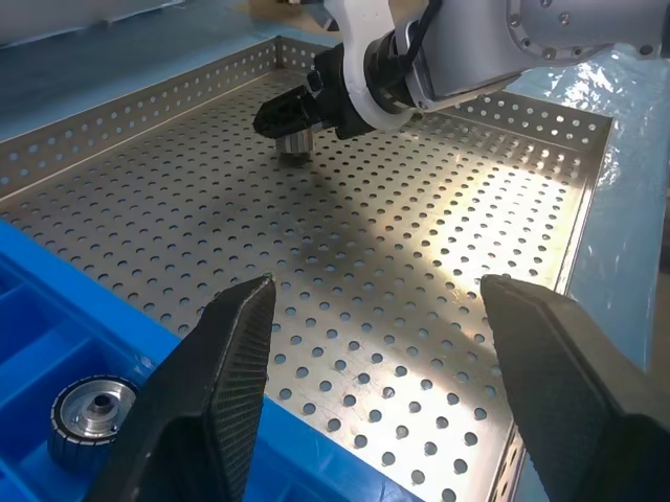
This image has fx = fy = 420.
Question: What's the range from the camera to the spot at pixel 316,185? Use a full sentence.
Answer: The scene depth at the spot at pixel 316,185 is 35.0 centimeters.

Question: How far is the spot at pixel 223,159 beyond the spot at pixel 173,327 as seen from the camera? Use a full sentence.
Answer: The difference in camera distance, the spot at pixel 223,159 minus the spot at pixel 173,327, is 13.7 centimeters.

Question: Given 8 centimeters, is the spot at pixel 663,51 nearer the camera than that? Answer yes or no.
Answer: No.

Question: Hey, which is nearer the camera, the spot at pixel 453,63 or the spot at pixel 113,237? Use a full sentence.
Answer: Measured from the camera, the closer of the spot at pixel 453,63 and the spot at pixel 113,237 is the spot at pixel 453,63.

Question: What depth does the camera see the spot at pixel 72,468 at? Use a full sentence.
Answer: The camera's distance to the spot at pixel 72,468 comes out to 16.9 centimeters.

